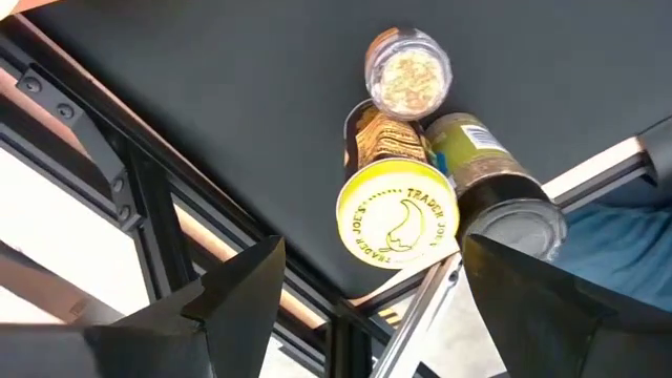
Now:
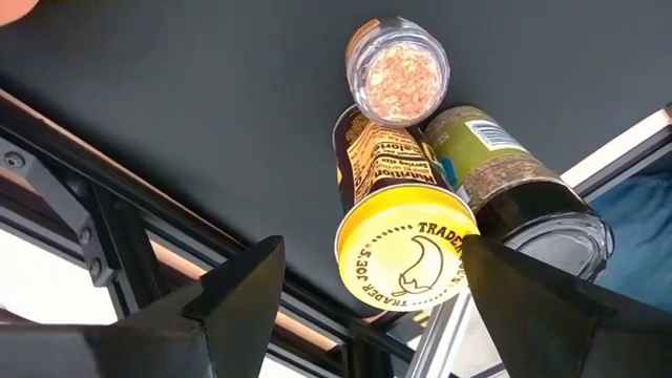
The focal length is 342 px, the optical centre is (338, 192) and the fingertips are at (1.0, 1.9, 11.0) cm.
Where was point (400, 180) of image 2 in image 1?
[397, 156]
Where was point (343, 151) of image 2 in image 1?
[353, 137]
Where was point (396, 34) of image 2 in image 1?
[411, 41]
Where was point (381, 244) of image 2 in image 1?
[375, 203]
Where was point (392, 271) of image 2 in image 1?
[381, 229]
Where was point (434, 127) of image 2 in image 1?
[434, 128]
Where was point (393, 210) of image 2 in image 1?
[388, 176]
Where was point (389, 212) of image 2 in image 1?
[384, 178]
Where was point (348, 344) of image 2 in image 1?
[333, 322]
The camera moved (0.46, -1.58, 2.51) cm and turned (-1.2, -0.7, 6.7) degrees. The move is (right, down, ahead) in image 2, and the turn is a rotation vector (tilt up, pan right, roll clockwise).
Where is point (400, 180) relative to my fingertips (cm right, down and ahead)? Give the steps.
Match in image 1: (397, 156)
Lens distortion: small
Without the rotation = (397, 156) rotated by (1.2, 0.7, -6.7) degrees = (396, 142)
Parallax in y = 142 - 180 = -38 px
Pixels from centre = 142 - 192 = -50 px
Depth = (focal length * move down - pixels from centre * move ahead) / parallax = (342 * (-1.58) - (-50) * 2.51) / (-38) = (-540.36 - (-125.5)) / (-38) = -414.86 / (-38) = 10.9 cm
Right of the camera = (x - centre x) * depth / focal length = (400 - 338) * 10.9 / 342 = 2.0 cm
Down from the camera = (y - centre y) * depth / focal length = (180 - 192) * 10.9 / 342 = -0.4 cm
Offset = (right, down, depth) - fingertips = (2.0, -0.4, 10.9) - (1.0, 1.9, 11.0) = (1.0, -2.3, -0.1) cm
Between the fingers? no
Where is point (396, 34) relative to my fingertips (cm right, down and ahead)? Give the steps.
Match in image 1: (411, 41)
Lens distortion: small
Without the rotation = (411, 41) rotated by (1.2, 0.7, -6.7) degrees = (397, 24)
Parallax in y = 24 - 34 = -10 px
Pixels from centre = 24 - 192 = -168 px
Depth = (focal length * move down - pixels from centre * move ahead) / parallax = (342 * (-1.58) - (-168) * 2.51) / (-10) = (-540.36 - (-421.68)) / (-10) = -118.68 / (-10) = 11.9 cm
Right of the camera = (x - centre x) * depth / focal length = (396 - 338) * 11.9 / 342 = 2.0 cm
Down from the camera = (y - centre y) * depth / focal length = (34 - 192) * 11.9 / 342 = -5.5 cm
Offset = (right, down, depth) - fingertips = (2.0, -5.5, 11.9) - (1.0, 1.9, 11.0) = (1.0, -7.4, 0.9) cm
Between the fingers? no
